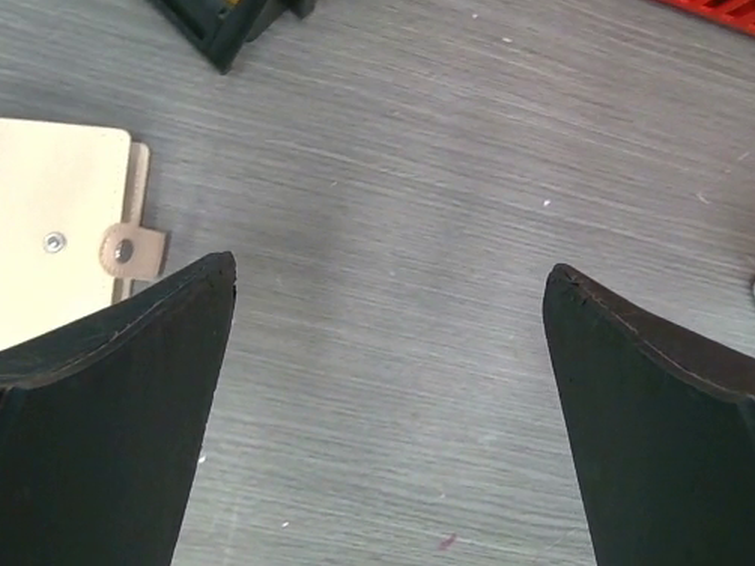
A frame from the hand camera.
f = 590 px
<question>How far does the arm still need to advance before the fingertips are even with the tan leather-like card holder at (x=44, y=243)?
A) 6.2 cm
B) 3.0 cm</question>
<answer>A</answer>
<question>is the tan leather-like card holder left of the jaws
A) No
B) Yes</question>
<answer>B</answer>
